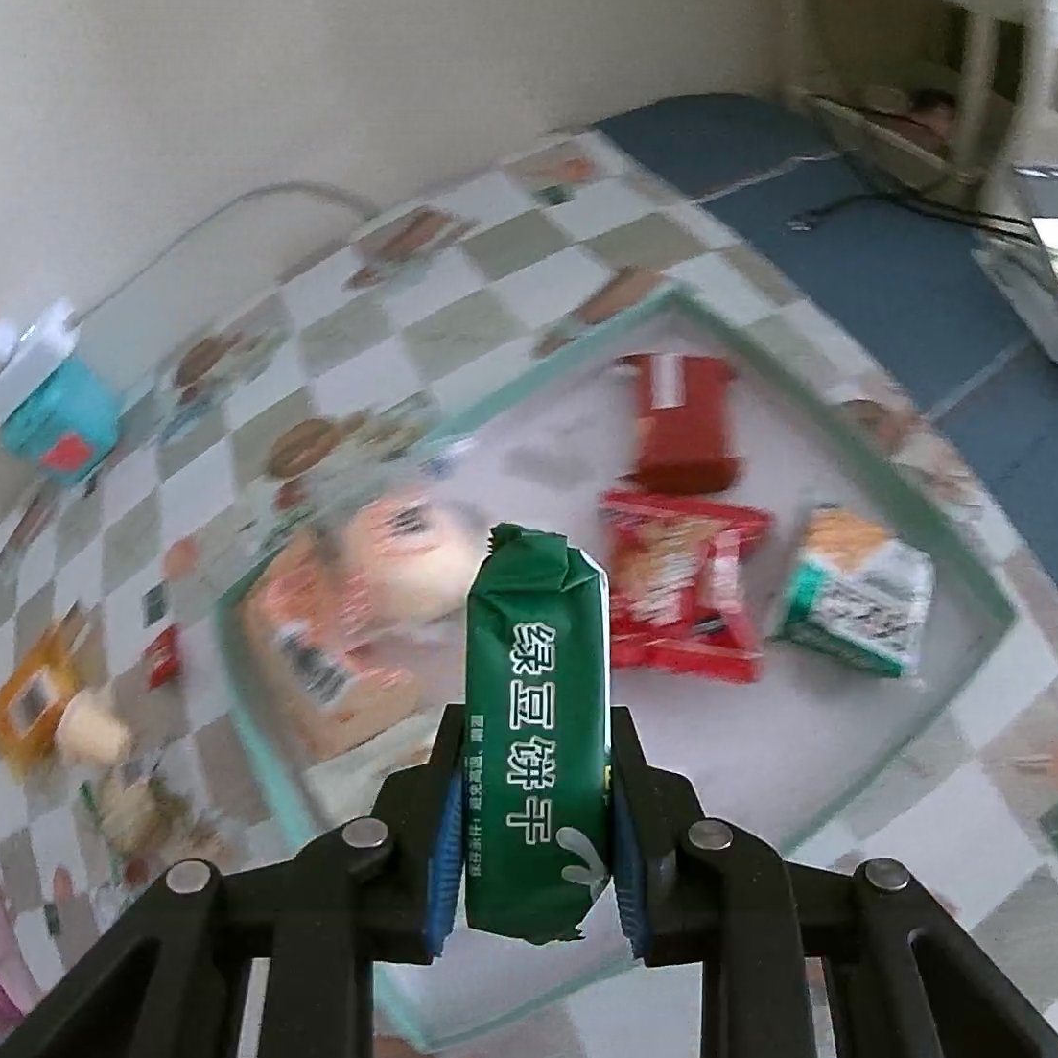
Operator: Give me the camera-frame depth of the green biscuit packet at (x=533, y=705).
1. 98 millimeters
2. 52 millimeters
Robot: 1
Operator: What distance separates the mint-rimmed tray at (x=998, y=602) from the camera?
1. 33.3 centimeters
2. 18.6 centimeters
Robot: 2
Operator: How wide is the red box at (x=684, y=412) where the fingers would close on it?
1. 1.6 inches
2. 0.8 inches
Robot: 1
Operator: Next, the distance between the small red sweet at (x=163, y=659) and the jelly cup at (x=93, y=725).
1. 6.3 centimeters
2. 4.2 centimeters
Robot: 1
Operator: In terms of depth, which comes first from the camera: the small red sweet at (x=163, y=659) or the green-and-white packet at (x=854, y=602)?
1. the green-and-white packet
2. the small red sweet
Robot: 1
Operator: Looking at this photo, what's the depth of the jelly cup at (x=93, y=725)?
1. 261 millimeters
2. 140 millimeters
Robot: 1
